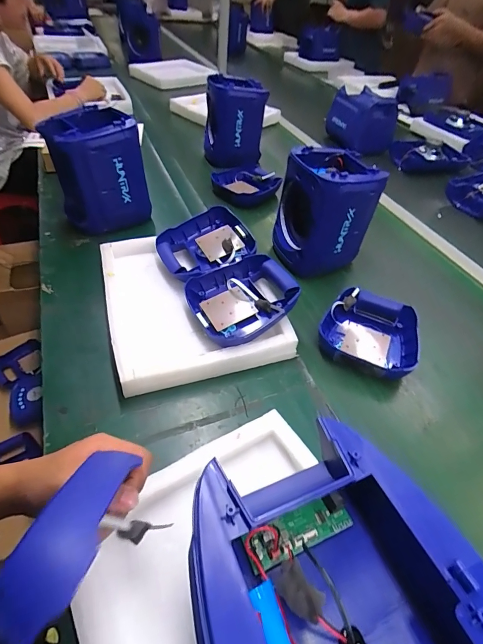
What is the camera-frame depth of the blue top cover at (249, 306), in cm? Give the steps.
Edge pixels: (198, 320), (295, 279)
Physical size parallel to the image plane ≈ 18.9 cm
Apparent size = sqrt((295 - 198)^2 + (320 - 279)^2) = 105 px
Focal length ≈ 360 px
Depth = focal length * physical size / apparent size = 360 * 18.9 / 105 = 64.8 cm
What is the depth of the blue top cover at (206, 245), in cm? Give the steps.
Edge pixels: (164, 265), (244, 225)
Physical size parallel to the image plane ≈ 18.2 cm
Apparent size = sqrt((244 - 164)^2 + (265 - 225)^2) = 89 px
Depth = focal length * physical size / apparent size = 360 * 18.2 / 89 = 73.6 cm
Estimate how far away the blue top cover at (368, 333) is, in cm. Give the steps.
Edge pixels: (319, 323), (418, 358)
Physical size parallel to the image plane ≈ 19.3 cm
Apparent size = sqrt((418 - 319)^2 + (358 - 323)^2) = 105 px
Depth = focal length * physical size / apparent size = 360 * 19.3 / 105 = 66.2 cm
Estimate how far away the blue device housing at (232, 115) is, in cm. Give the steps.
Edge pixels: (236, 77), (236, 167)
Physical size parallel to the image plane ≈ 28.4 cm
Apparent size = 167 - 77 = 90 px
Depth = focal length * physical size / apparent size = 360 * 28.4 / 90 = 113.6 cm
